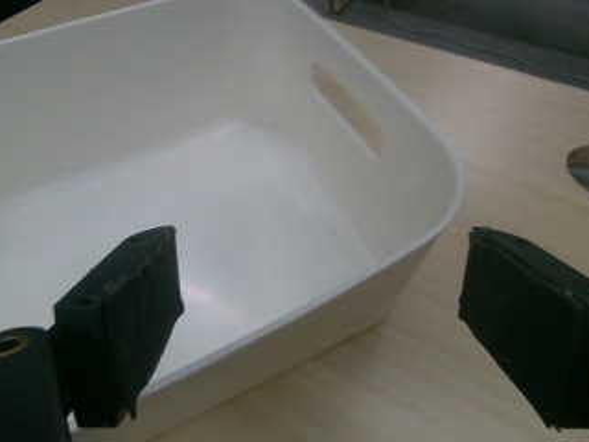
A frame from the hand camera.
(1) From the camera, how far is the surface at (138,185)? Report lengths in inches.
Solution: 10.6
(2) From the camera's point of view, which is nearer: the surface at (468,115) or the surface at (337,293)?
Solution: surface at (337,293)
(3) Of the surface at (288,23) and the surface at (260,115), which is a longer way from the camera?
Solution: surface at (260,115)
